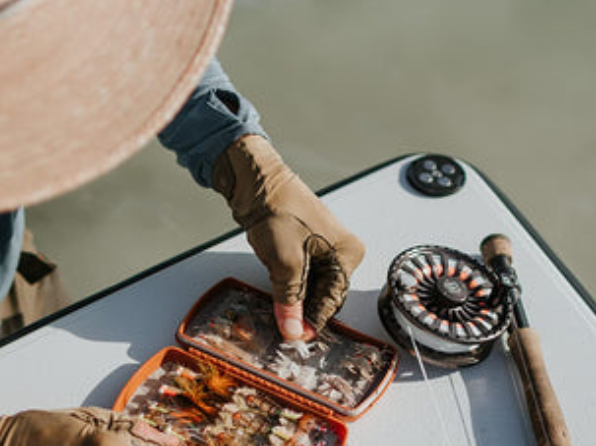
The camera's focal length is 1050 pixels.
I'm trying to tell which is farther from the camera, the reel spool located at (x=443, y=305) or the point at (x=197, y=34).
a. the reel spool located at (x=443, y=305)
b. the point at (x=197, y=34)
a
Give me the depth of the open fly box located at (x=258, y=395).
a. 41.6 centimeters
b. 171.4 centimeters
c. 348.0 centimeters
d. 84.4 centimeters
d
What distance separates the fishing rod located at (x=547, y=423) from the camera?
a. 54.6 centimeters
b. 184.1 centimeters
c. 81.9 centimeters
d. 122.8 centimeters
c
Is the cork rod grip located at (x=549, y=427) more distant from the camera than 40 centimeters?
a. Yes
b. No
a
How much distance separates the camera from the point at (x=563, y=348)?
a. 199.2 centimeters
b. 91.0 centimeters
b
What is the depth value of the point at (x=419, y=319)?
a. 86.8 centimeters
b. 129.6 centimeters
c. 58.2 centimeters
d. 39.0 centimeters
a
Checking: how far is the point at (x=270, y=390) from my camera right now?
a. 387.6 centimeters
b. 84.2 centimeters
c. 180.7 centimeters
b
Checking: how far is the fishing rod located at (x=547, y=423) from the cork rod grip located at (x=549, y=427)?
0.3 centimeters
